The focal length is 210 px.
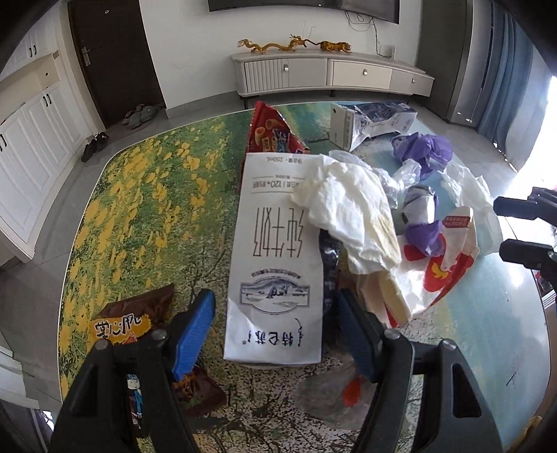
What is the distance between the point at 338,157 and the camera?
16.5 centimetres

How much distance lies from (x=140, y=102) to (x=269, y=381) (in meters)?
2.542

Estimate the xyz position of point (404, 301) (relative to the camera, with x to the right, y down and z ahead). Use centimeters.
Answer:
(7.4, 3.8, 10.3)

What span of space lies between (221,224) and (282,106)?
249 mm

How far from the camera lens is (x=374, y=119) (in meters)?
0.212

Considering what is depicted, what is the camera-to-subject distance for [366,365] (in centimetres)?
6.4

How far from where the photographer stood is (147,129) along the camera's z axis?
137.4cm

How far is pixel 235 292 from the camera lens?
11.0 cm

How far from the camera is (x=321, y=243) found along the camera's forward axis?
0.112 meters

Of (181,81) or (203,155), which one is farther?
(181,81)

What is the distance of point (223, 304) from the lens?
143mm

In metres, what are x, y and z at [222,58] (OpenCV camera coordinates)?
(-0.386, -1.292, 1.130)

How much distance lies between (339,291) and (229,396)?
0.097 meters

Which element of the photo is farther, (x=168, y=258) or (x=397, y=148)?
(x=397, y=148)

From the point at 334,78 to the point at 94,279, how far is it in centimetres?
169.1

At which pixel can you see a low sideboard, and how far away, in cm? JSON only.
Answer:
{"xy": [331, 75], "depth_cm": 118.3}

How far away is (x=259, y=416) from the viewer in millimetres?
98

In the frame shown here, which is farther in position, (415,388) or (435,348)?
(415,388)
